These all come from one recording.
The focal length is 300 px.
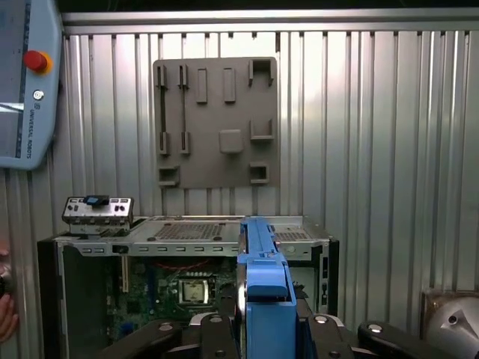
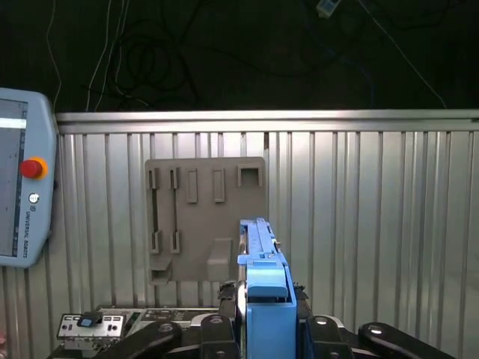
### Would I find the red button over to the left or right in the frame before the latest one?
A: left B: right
A

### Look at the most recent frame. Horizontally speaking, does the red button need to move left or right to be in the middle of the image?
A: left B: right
B

